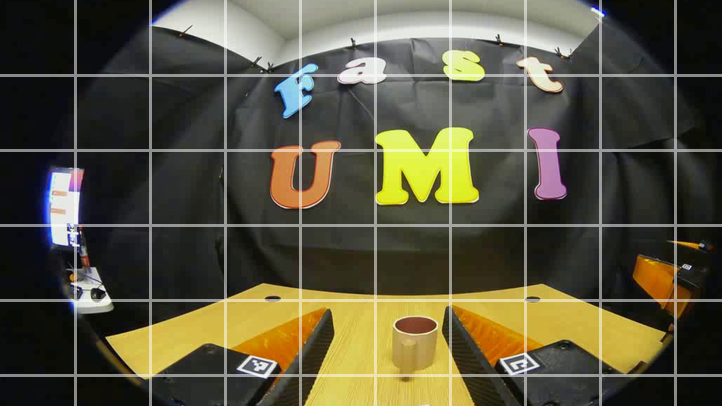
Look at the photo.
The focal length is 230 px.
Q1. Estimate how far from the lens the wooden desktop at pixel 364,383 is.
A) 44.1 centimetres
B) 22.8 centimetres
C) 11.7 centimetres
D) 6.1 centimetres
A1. B)

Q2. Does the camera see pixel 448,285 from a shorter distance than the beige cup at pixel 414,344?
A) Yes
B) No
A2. B)

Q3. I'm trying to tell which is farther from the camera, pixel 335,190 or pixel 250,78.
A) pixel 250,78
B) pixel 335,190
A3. A)

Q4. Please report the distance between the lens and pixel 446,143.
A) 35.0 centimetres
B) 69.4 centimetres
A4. B)

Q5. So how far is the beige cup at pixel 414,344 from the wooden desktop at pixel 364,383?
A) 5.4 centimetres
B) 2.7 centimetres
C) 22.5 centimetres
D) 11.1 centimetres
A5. D)

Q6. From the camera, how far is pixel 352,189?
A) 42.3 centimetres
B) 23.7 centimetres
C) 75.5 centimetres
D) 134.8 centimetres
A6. C)

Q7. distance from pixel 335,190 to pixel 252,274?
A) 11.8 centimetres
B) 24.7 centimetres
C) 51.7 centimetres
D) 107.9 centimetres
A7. C)

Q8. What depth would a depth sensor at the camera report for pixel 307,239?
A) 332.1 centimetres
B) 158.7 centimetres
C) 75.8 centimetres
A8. C)

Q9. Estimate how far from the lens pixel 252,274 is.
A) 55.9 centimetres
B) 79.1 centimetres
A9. B)

